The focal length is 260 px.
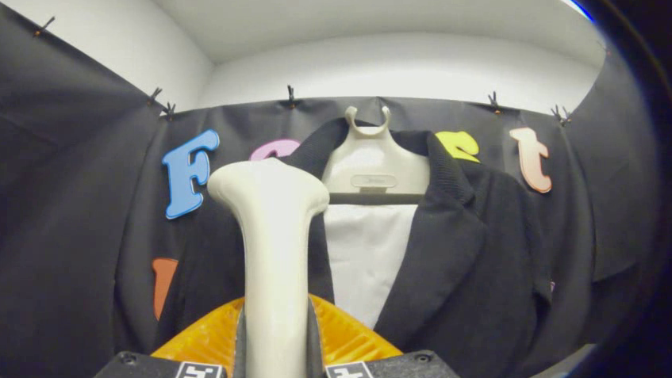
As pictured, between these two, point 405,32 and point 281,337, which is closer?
point 281,337

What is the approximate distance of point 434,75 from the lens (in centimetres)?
101.9

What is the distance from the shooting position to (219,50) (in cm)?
136.2

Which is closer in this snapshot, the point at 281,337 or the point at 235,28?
the point at 281,337

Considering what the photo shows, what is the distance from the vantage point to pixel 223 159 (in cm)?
77.3

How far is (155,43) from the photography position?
0.934 m

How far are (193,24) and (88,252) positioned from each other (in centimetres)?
161.4

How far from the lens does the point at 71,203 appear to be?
420 millimetres

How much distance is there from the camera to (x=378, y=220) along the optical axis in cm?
20.8

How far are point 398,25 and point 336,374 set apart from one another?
1.691m

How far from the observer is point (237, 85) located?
1274 millimetres

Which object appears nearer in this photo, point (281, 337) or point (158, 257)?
point (281, 337)

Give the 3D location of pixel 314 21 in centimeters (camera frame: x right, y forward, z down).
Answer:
(-5.6, 121.3, -115.2)

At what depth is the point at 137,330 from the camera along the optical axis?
497 millimetres

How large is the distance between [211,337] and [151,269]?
0.794 metres

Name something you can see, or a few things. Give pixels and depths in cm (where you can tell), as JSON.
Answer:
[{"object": "black cloth booth wall", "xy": [21, 208]}, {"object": "cream-coloured plastic garment steamer", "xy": [274, 285], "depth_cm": 10.9}, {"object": "pale cream plastic hanger form", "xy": [372, 164]}, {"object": "white panel", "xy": [366, 253]}]

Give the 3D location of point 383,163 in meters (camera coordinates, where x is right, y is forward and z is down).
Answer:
(0.047, 0.245, -0.028)

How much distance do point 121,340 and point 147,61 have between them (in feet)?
4.957
